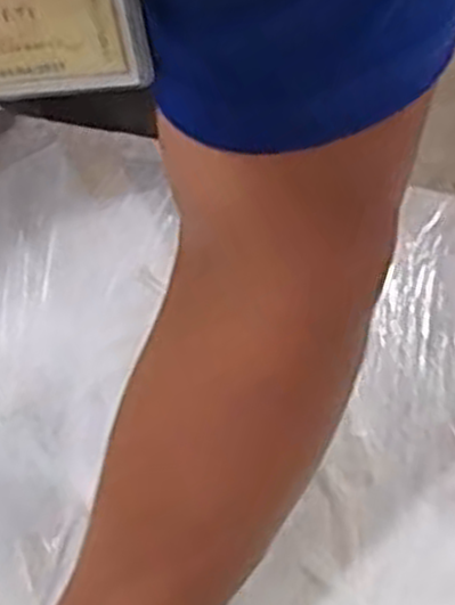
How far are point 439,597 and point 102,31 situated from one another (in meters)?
0.36

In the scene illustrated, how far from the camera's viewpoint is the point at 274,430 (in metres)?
0.34

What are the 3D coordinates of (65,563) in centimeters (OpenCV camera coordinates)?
(-8.6, 13.7, 48.4)

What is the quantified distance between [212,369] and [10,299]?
0.23 metres

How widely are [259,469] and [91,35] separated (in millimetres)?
179

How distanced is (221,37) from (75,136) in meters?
0.34

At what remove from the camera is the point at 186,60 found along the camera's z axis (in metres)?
0.26

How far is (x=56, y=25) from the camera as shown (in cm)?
25.0

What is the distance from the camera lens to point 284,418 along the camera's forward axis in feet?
1.12

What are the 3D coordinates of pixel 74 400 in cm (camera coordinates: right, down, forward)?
(-8.8, 5.6, 51.9)

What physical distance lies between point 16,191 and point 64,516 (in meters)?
0.21

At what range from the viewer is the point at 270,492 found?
1.172 feet

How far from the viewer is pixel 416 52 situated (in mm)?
267

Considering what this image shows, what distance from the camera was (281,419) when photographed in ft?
1.12

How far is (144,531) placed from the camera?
0.38 m

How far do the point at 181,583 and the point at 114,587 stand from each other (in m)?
0.03

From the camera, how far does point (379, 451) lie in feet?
1.70

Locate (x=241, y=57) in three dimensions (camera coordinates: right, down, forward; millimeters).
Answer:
(4, -70, 258)
